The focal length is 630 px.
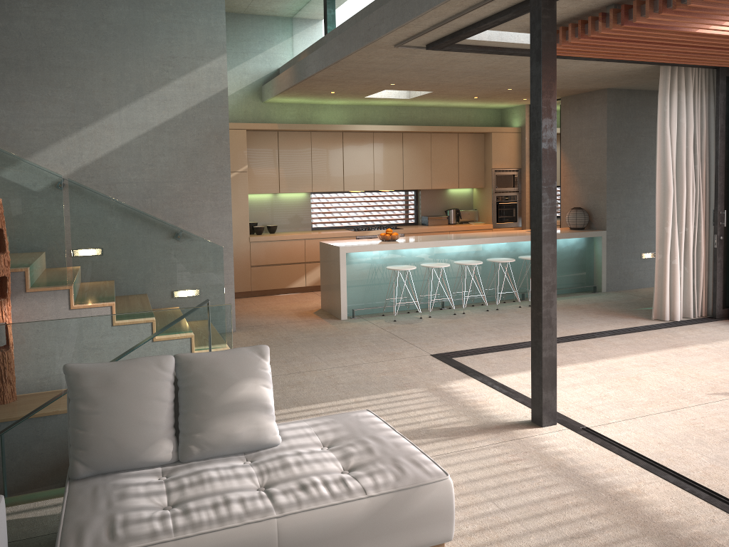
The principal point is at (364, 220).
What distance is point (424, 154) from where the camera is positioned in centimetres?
1053

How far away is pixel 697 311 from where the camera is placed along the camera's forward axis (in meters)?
7.47

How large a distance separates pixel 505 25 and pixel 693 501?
3665 millimetres

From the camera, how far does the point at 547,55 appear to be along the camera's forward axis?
4.12m

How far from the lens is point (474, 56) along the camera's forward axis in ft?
21.3

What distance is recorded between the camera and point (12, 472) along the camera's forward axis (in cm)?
334

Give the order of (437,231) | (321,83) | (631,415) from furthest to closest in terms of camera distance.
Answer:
(437,231) → (321,83) → (631,415)

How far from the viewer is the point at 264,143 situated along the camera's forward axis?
9513mm

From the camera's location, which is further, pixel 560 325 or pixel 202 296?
pixel 560 325

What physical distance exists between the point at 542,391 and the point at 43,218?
4.17 m

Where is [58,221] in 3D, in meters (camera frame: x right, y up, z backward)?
(-2.57, 0.00, -5.28)

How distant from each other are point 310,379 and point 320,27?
5225 millimetres

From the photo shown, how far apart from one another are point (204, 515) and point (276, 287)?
7058 millimetres

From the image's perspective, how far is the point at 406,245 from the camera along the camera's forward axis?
7972 millimetres

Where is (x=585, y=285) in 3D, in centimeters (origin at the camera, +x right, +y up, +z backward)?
(326, -95, -928)

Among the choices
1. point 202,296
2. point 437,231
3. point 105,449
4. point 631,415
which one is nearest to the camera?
point 105,449

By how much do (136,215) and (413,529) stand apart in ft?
12.6

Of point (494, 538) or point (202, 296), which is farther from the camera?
point (202, 296)

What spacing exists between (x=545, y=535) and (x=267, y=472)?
4.43ft

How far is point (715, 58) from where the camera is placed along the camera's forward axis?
589 cm

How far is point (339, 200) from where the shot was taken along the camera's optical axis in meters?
10.6

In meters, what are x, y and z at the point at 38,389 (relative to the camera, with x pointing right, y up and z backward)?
(-1.74, -0.90, -3.37)

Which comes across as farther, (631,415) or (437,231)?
(437,231)
